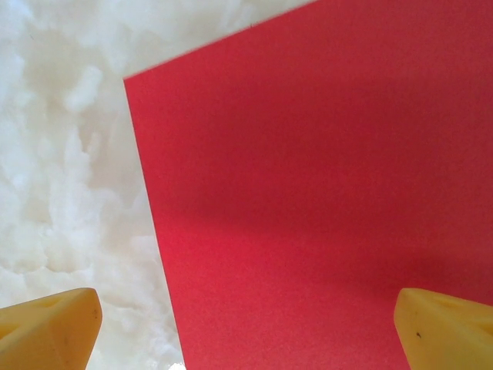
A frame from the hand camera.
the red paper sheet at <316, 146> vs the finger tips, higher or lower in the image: Higher.
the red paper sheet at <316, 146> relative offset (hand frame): Right by 1.0 in / up by 1.5 in / forward by 1.6 in.
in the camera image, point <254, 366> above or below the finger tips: Below.
